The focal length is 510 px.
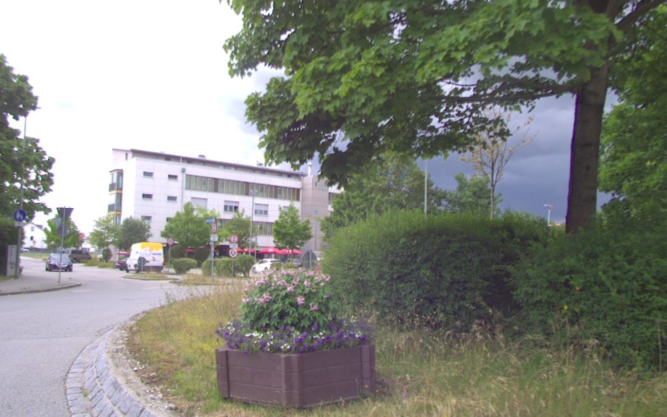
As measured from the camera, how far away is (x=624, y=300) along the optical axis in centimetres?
480

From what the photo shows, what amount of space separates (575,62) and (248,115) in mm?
3098

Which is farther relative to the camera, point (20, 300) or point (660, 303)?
point (20, 300)

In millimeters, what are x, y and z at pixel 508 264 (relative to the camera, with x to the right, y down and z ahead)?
(1952, 613, 5939)

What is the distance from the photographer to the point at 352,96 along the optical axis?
167 inches

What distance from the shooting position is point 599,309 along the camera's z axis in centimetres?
500

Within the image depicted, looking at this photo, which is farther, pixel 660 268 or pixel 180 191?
pixel 180 191

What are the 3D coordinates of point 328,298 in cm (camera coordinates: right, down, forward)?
(-10, 141, 816)

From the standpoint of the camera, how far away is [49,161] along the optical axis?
25877 mm

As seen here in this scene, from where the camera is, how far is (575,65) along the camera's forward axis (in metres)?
3.85

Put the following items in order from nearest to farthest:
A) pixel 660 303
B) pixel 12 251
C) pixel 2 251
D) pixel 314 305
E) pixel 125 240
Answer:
pixel 660 303, pixel 314 305, pixel 12 251, pixel 2 251, pixel 125 240

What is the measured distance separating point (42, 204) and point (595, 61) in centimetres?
2798

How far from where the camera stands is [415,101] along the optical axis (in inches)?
169

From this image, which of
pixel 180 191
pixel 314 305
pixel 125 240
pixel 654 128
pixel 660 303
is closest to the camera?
pixel 660 303

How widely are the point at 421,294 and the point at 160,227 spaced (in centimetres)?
6473

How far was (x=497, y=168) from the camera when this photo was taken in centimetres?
1288

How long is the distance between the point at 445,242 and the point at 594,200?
181 cm

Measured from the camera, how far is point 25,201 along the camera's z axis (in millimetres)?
27746

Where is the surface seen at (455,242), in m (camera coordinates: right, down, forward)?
(1.52, 0.42, 6.59)

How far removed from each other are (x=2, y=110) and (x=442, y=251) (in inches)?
752

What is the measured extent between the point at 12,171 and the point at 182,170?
5016cm

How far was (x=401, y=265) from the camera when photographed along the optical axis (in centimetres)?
625

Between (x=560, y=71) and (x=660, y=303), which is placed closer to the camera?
(x=560, y=71)
